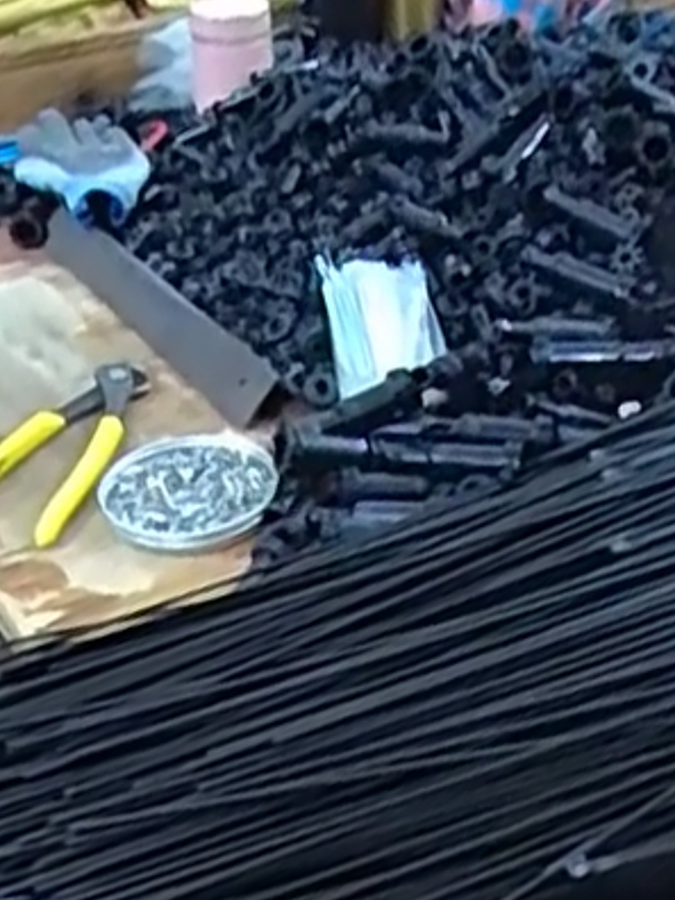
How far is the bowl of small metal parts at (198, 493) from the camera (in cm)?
71.7
